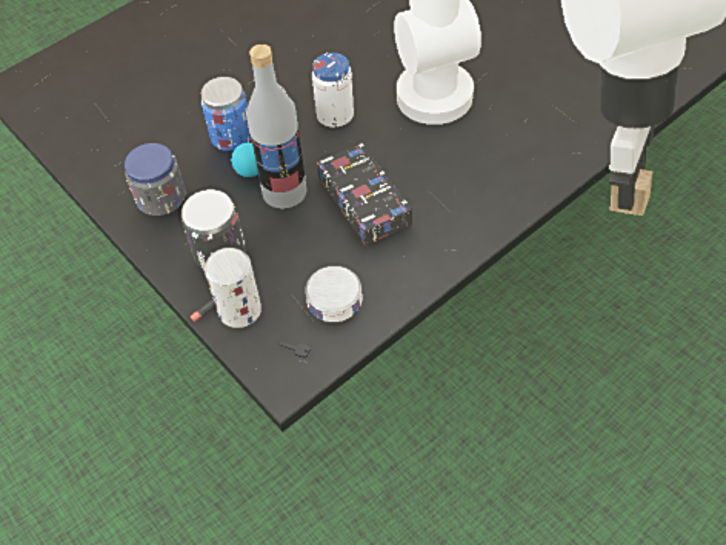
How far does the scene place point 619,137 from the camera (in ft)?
2.89

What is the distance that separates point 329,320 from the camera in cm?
128.3

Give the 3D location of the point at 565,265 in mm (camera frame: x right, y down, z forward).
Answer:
(499, -17, 2133)

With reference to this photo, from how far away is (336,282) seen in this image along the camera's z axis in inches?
50.78

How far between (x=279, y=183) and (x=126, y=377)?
847 mm

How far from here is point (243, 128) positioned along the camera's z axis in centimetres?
147.8

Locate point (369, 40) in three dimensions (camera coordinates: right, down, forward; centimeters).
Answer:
(1.3, -45.2, 166.4)

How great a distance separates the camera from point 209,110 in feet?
4.70

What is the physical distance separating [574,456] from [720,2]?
1248mm

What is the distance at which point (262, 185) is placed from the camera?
140.4cm

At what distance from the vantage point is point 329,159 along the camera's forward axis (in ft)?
4.70

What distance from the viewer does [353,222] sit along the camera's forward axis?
1.38m

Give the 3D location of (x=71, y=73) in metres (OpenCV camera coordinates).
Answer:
(-0.575, -0.393, 1.651)

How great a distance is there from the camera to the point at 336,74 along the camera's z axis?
143.3 cm

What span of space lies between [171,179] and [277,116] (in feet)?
0.75

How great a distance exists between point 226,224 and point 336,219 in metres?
0.21

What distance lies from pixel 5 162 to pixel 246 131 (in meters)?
1.25
